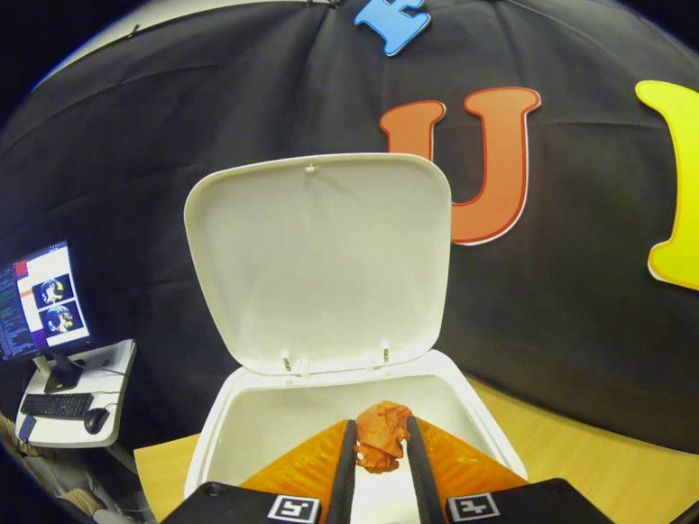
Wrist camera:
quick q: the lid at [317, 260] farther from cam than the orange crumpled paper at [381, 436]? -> Yep
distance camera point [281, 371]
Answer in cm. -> 24.7 centimeters from the camera.
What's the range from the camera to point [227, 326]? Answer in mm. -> I'd estimate 227 millimeters.
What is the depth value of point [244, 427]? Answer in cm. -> Depth: 22.2 centimeters.
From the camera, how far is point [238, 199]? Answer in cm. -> Somewhere near 19.2 centimeters.
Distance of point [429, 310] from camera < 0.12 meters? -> Nope
